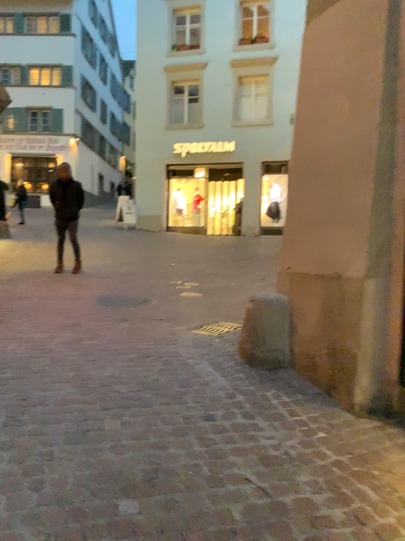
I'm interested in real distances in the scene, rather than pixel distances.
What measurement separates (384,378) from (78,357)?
6.78 ft

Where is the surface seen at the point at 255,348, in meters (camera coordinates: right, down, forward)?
(0.39, 0.61, 3.27)

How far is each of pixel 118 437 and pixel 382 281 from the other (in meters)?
1.71

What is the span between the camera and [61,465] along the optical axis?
196 cm

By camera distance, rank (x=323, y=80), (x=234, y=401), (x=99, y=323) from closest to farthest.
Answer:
(x=234, y=401) → (x=323, y=80) → (x=99, y=323)

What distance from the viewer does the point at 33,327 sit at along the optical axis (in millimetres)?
3988

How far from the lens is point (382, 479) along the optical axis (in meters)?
2.03

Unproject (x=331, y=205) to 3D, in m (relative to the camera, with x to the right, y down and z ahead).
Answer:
(0.86, -0.39, 2.96)

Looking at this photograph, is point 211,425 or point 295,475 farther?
point 211,425

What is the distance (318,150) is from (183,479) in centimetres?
227

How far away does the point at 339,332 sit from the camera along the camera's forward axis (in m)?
2.83

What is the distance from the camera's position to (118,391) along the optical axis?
2.72 m

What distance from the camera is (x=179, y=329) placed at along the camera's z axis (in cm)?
407

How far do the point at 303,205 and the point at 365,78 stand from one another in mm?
896

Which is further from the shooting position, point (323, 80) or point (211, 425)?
point (323, 80)

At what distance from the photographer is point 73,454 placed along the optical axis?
2041 mm

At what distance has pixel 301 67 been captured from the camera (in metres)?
3.31

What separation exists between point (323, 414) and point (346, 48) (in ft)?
7.56

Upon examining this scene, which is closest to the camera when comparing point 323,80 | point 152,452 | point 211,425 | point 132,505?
point 132,505

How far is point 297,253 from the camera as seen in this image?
323cm

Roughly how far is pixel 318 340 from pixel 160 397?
3.67ft

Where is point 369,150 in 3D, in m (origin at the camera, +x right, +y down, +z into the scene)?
(1.01, -0.69, 2.69)
